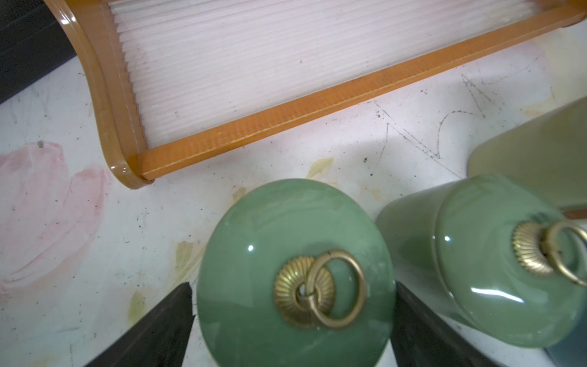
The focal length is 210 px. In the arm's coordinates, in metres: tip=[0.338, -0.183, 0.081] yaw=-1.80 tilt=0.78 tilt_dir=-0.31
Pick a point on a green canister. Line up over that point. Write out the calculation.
Green canister: pixel (486, 250)
Going straight down, the gripper lands at: (289, 294)
Gap right in the picture ≈ 0.086 m
Gap up in the picture ≈ 0.018 m
Picture right, in the arm's axes = (cos(yaw), sin(yaw)) = (cos(-1.80), sin(-1.80)) = (-0.227, -0.974)
Picture up, in the arm's axes = (-sin(yaw), cos(yaw)) = (0.974, -0.227)
Move = gap right × picture right + gap up × picture up = 0.086 × (-0.227, -0.974) + 0.018 × (0.974, -0.227) = (-0.002, -0.088) m
New position = tip + move = (0.338, -0.183) + (-0.002, -0.088) = (0.336, -0.271) m
Length of the move = √((-0.002)² + (-0.088)²) = 0.088 m
Lined up before the move (within 0.02 m)? 0.088 ≥ 0.02, so no
